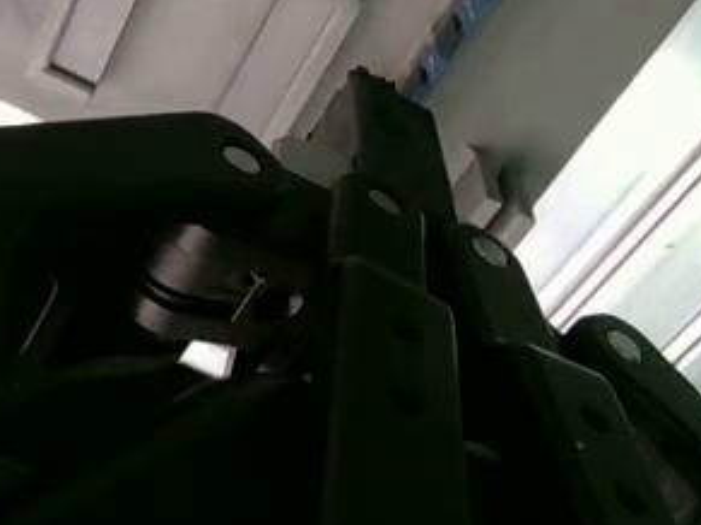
What is the direct line distance between pixel 629,287 and pixel 133,456, in inches? Reply in plain English.
The 3D distance between pixel 629,287 and pixel 133,456 comes to 9.3 inches.
Pixel 133,456 vs pixel 290,49, which is nearer the lens? Reply in plain English.
Of pixel 133,456 and pixel 290,49, the lower depth value goes to pixel 133,456.
How far away from the viewer does pixel 251,152 sit, in inches? Reply in plain English.
The camera is separated from pixel 251,152 by 4.6 inches.
At what distance from the camera does pixel 429,487 appear, in inches? Reply in plain English.
Looking through the camera, pixel 429,487 is about 3.0 inches away.
For this image, determine the depth of pixel 675,73. Report lengths in inches. Reply in plain English.
From where the picture was taken, pixel 675,73 is about 9.8 inches away.
i need the depth for pixel 629,287
Report lengths in inches. Reply in plain English.
Pixel 629,287 lies at roughly 11.4 inches from the camera.
What is the distance between pixel 429,487 and pixel 675,73, measured point to point, in inches? Reply in plain English.
The straight-line distance between pixel 429,487 and pixel 675,73 is 7.9 inches.
